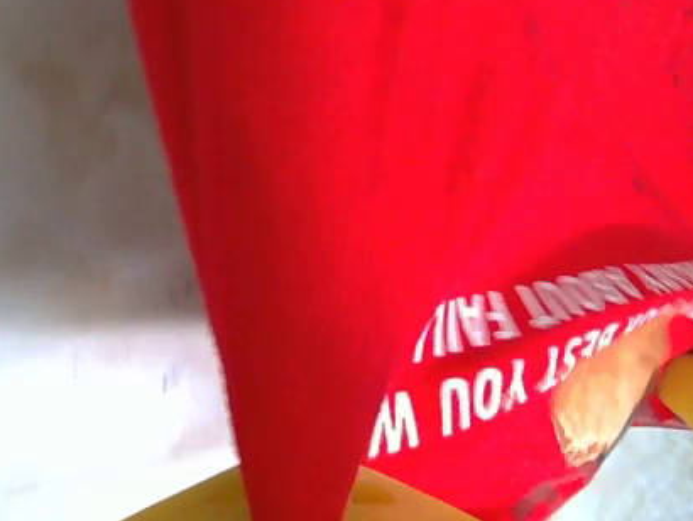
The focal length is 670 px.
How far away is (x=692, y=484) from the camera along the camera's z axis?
0.49 meters

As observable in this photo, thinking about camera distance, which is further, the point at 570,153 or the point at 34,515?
the point at 570,153

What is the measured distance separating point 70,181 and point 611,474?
0.34m

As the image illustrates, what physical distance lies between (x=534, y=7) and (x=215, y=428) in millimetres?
135

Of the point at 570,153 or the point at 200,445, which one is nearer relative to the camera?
the point at 200,445

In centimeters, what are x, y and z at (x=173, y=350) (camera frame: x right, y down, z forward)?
(-3.7, 1.9, 14.0)

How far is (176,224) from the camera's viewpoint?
5.20 inches

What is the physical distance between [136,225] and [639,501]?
39.1cm

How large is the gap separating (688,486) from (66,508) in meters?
0.48

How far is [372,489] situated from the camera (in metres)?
0.08

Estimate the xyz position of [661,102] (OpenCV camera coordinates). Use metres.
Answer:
(0.097, -0.049, 0.211)

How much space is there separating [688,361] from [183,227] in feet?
0.52

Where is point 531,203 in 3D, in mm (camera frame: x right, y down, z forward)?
(49, -15, 180)

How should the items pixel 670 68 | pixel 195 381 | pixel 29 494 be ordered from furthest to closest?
pixel 670 68
pixel 195 381
pixel 29 494

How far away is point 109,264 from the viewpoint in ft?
0.41

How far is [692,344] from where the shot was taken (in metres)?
0.20

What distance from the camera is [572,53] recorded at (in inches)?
7.44

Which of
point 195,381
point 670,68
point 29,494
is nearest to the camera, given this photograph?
point 29,494

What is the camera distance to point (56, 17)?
0.10 m

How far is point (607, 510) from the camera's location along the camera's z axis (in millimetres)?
375

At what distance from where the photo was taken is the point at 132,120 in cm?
12.0

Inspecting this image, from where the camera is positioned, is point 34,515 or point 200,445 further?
point 200,445

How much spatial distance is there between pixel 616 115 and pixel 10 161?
0.544 feet
